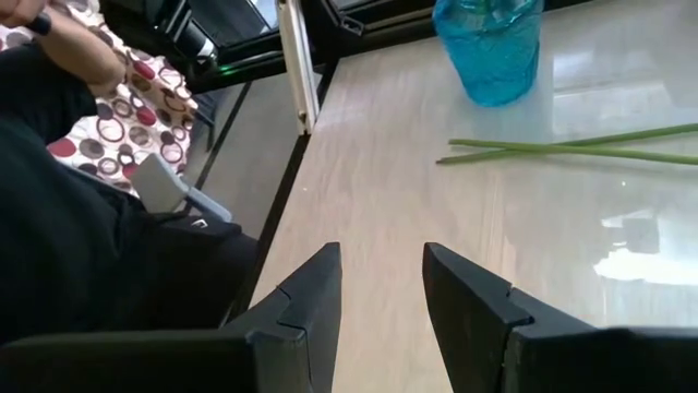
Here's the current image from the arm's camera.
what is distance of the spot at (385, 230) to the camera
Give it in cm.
~27.3 centimeters
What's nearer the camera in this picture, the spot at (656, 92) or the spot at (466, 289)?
the spot at (466, 289)
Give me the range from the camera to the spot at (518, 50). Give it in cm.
~24.0 centimeters
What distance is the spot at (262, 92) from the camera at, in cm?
~208.6 centimeters
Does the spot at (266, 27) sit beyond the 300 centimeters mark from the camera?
no
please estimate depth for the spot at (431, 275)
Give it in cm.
~9.4 centimeters
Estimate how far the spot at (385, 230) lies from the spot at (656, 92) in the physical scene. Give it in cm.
~20.2 centimeters
